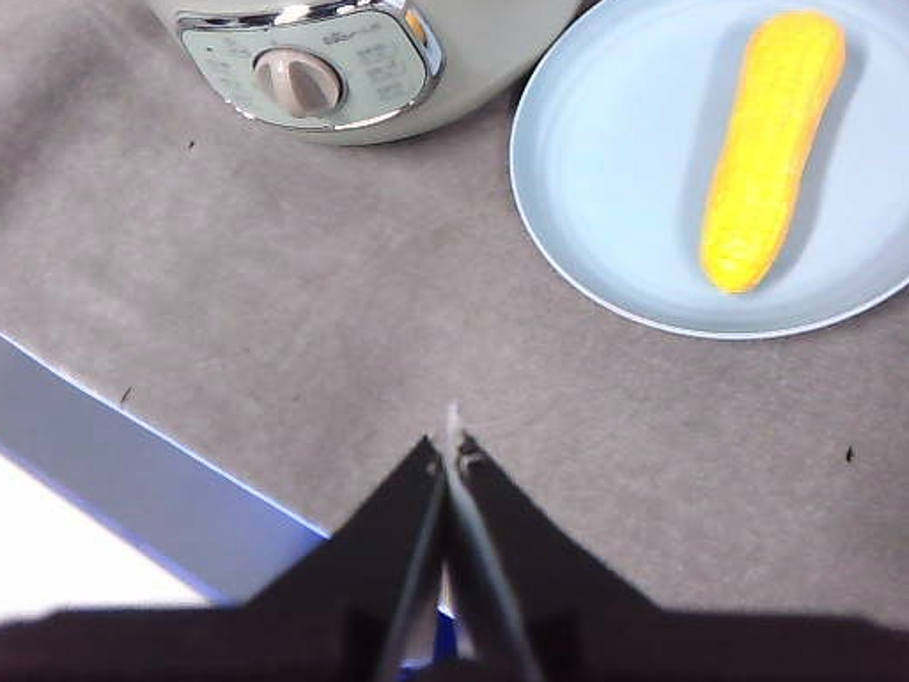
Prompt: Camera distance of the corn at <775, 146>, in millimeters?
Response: 331 millimeters

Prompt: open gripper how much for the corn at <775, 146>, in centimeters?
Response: 3.4 centimeters

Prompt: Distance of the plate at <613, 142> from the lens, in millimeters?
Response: 396 millimeters

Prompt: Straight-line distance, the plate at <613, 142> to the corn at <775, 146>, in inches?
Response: 3.3 inches

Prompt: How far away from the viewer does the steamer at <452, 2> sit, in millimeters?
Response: 348 millimeters

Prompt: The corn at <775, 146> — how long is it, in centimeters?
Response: 13.1 centimeters

